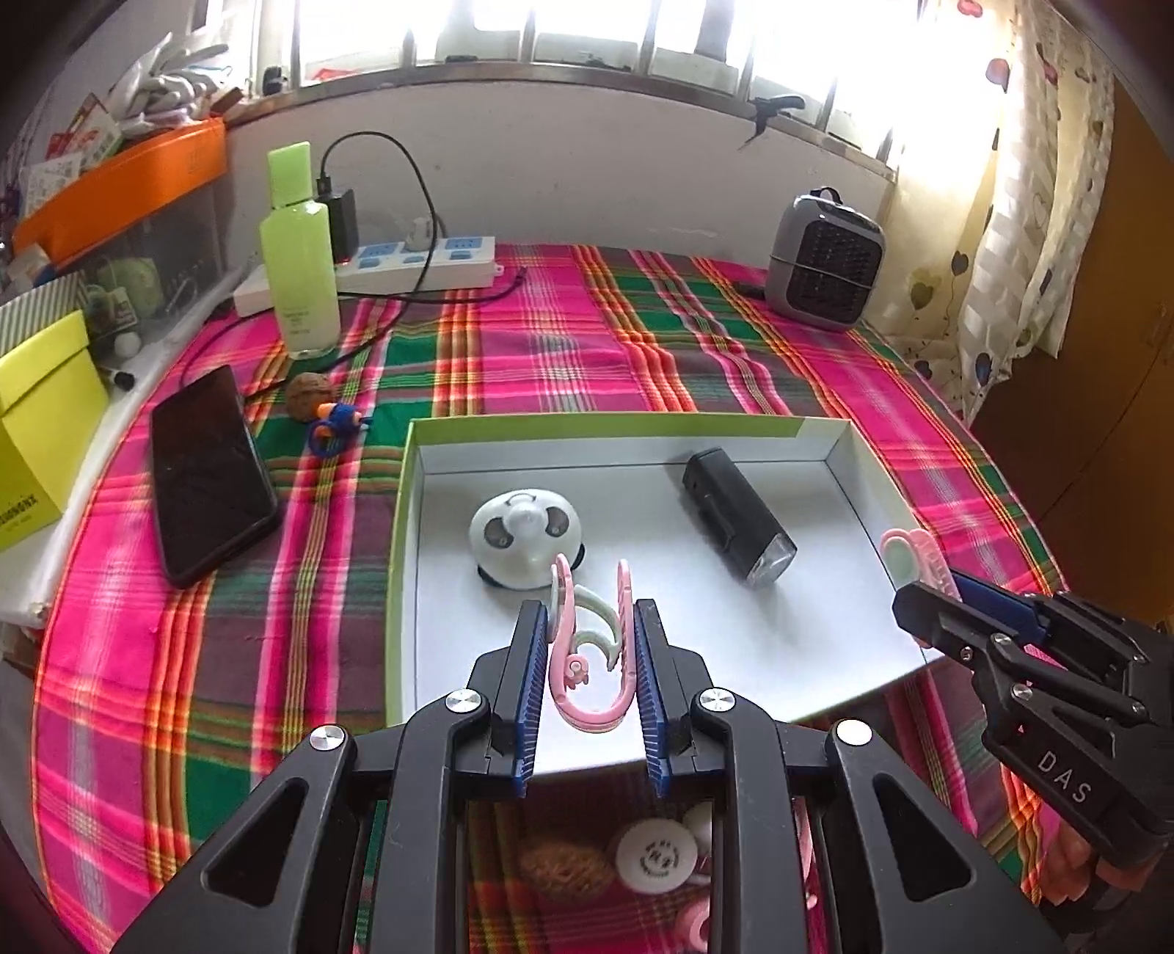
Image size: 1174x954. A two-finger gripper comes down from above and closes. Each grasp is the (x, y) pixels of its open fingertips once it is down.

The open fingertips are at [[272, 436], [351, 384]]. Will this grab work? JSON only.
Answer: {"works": true}

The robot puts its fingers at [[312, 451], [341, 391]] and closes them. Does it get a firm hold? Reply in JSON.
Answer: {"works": true}

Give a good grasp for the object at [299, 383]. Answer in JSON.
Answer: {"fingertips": [[293, 441], [355, 396]]}

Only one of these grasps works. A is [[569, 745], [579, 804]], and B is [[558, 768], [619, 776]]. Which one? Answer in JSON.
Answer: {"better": "A", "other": "finger_hits_object"}

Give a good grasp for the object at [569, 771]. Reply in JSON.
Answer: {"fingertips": [[566, 739], [582, 809]]}

